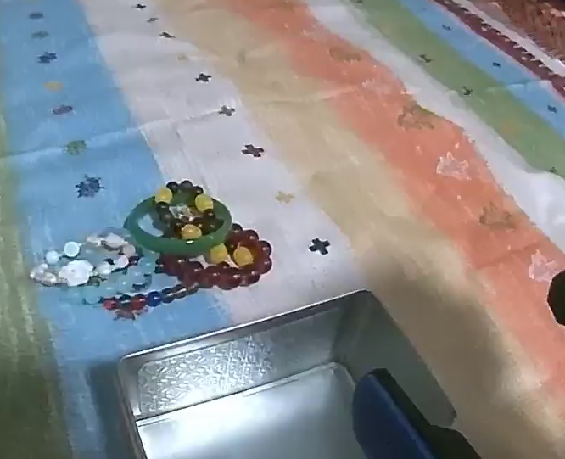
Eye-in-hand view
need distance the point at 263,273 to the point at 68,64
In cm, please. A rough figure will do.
33

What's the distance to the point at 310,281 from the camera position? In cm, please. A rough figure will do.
36

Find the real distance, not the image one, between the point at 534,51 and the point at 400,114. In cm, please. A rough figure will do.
44

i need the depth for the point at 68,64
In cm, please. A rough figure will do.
51

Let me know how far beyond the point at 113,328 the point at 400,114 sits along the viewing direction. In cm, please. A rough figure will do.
22

